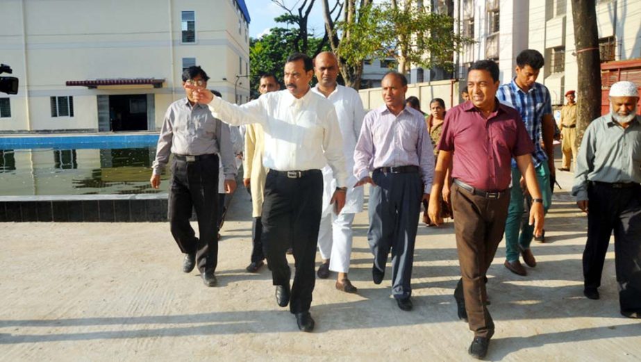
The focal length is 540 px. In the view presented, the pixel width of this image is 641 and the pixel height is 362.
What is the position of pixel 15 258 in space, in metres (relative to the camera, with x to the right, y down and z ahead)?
(-3.20, 0.81, 5.68)

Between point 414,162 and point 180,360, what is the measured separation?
2.35m

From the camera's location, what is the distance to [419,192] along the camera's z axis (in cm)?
443

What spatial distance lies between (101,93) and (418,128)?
32.0 meters

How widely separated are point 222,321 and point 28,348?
1282mm

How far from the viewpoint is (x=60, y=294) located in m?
4.57

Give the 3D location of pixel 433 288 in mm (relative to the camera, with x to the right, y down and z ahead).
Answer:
(997, 954, 4797)

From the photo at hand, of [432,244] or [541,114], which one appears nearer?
[541,114]

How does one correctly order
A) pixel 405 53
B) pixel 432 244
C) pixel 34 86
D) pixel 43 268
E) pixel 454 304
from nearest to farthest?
pixel 454 304 < pixel 43 268 < pixel 432 244 < pixel 405 53 < pixel 34 86

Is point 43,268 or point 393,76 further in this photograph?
point 43,268

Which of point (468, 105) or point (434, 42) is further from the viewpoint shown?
point (434, 42)

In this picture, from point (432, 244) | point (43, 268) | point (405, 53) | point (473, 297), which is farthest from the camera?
point (405, 53)

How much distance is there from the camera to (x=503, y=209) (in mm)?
3680

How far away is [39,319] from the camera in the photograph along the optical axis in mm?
4020

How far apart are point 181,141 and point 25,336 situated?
6.61 ft

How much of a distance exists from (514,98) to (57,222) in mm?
6024

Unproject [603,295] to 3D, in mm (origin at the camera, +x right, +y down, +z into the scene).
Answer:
(2405, 973, 4594)

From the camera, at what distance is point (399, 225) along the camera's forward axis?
4.45 m

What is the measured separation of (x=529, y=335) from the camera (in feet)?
12.5

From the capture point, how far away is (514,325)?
13.1 feet

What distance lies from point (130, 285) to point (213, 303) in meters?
0.93

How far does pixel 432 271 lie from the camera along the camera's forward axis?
5.33 meters

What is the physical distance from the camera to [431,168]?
4484 millimetres
